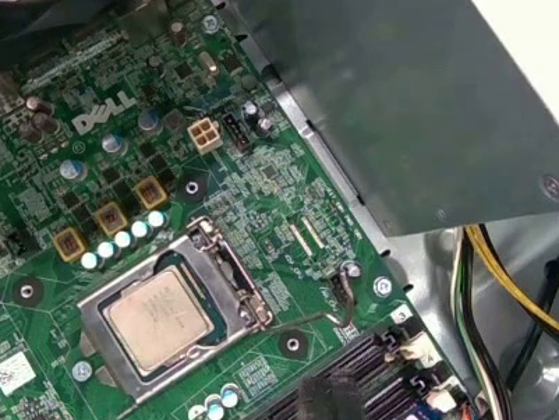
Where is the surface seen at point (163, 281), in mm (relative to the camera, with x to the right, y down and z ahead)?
(-45, 27, 217)

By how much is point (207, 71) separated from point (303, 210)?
7.1 centimetres

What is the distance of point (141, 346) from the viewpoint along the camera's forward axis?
0.706ft

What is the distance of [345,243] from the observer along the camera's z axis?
22.9cm

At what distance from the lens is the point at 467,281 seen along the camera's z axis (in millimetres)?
219

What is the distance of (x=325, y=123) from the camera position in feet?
0.72

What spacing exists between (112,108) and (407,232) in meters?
0.13

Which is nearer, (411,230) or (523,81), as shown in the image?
(523,81)

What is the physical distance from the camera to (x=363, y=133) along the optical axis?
0.612 feet

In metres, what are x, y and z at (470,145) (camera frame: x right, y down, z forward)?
(0.044, -0.015, 0.124)

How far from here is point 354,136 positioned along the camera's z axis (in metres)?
0.20

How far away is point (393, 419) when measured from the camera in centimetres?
21.4

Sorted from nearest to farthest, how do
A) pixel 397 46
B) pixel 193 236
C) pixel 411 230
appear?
pixel 397 46, pixel 411 230, pixel 193 236

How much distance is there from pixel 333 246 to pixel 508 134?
0.13m

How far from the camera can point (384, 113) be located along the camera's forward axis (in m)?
0.16

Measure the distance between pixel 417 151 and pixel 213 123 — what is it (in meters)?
0.10

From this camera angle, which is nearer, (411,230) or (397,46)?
(397,46)
